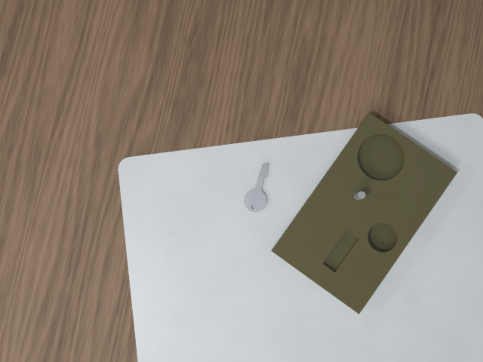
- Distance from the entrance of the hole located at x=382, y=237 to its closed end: 0.010 m
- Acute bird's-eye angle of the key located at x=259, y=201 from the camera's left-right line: 64°
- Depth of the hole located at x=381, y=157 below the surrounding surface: 0.008 m
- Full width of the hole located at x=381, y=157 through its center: 0.046 m
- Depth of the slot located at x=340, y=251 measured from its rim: 0.005 m
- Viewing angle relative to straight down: 5°
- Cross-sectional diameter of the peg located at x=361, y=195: 0.007 m
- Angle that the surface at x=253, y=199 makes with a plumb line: 90°
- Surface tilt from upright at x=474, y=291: 90°
